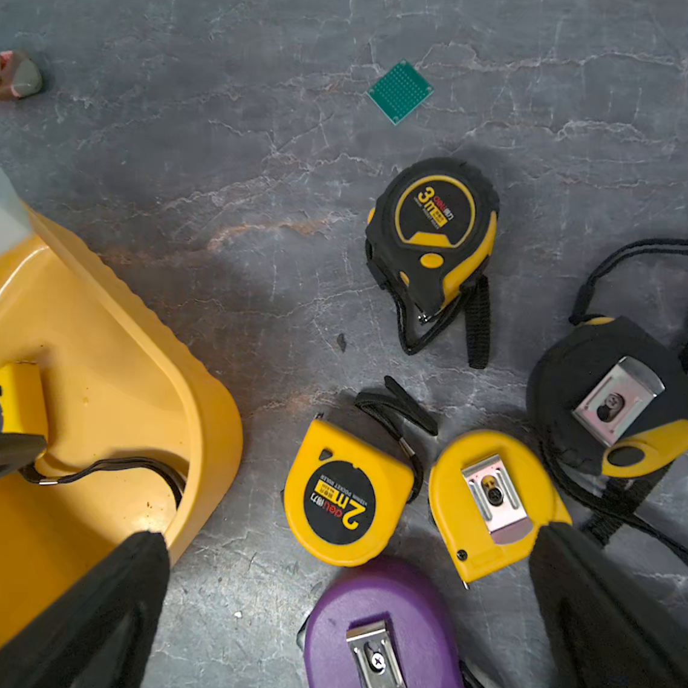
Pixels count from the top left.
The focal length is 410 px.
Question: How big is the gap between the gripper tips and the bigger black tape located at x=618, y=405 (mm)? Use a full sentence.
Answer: Right now, the bigger black tape located at x=618, y=405 is 137 millimetres from the gripper tips.

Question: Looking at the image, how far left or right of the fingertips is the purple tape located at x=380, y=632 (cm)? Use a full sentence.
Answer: The left/right displacement of the purple tape located at x=380, y=632 relative to the tool tip is 1.3 centimetres to the right.

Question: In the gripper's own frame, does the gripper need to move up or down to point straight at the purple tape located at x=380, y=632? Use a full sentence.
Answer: In the gripper's frame, pointing straight at the purple tape located at x=380, y=632 requires the gripper to move down.

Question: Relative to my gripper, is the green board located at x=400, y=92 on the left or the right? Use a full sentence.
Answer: For alignment with the green board located at x=400, y=92, the direction of travel is right.

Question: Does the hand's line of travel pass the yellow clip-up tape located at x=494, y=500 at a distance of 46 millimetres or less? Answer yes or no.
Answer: no

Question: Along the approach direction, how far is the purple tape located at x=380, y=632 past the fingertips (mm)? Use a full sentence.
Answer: The gripper's remaining advance to be level with the purple tape located at x=380, y=632 is 43 millimetres.

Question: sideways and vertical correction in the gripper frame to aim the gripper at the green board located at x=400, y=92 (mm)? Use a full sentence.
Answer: Aligning the claw with the green board located at x=400, y=92 in the tool frame takes 30 millimetres to the right and 98 millimetres up.

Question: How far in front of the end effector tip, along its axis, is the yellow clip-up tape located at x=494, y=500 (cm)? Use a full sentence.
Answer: For the fingertips to be even with the yellow clip-up tape located at x=494, y=500, the arm must advance 7.1 centimetres.

